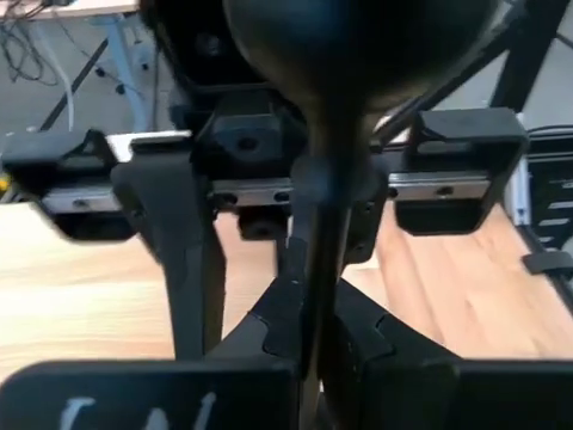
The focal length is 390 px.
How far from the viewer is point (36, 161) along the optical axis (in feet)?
0.424

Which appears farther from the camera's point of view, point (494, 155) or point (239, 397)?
point (494, 155)

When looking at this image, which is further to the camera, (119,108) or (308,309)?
(119,108)

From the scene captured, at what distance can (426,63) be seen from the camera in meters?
0.048

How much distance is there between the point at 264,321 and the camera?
0.234 feet

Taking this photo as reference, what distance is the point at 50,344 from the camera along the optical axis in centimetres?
27.1

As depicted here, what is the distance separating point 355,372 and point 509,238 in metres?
0.523

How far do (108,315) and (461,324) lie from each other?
0.359 metres

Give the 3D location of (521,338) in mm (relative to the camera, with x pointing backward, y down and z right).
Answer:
(-414, 131, 249)

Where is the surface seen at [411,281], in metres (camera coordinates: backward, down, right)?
(-0.469, 0.080, 0.150)

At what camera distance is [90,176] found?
0.140m

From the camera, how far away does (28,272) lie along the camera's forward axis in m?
0.318

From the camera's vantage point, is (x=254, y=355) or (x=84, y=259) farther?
(x=84, y=259)

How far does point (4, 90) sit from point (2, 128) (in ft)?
1.954

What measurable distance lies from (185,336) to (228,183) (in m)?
0.055

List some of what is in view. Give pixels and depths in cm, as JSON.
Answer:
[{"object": "black candle stick holder", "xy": [367, 48], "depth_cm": 4.6}]

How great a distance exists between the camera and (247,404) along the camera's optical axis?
36 mm

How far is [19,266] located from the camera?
0.324 meters
